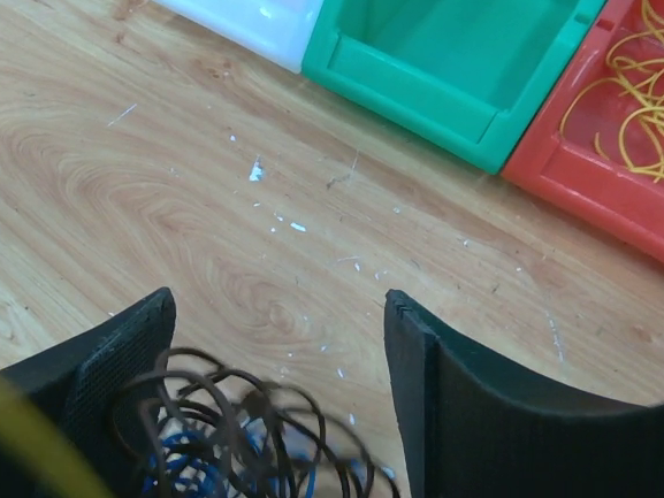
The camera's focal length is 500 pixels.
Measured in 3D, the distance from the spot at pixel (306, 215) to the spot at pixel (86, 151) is 0.136 m.
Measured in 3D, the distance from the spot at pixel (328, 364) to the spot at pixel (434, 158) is 0.133 m.
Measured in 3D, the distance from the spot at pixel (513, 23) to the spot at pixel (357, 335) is 0.239 m.
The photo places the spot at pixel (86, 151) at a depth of 0.279 m.
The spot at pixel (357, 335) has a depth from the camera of 0.242 m.
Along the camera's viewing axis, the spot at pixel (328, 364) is 0.236 m out.
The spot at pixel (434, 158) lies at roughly 0.287 m from the camera.
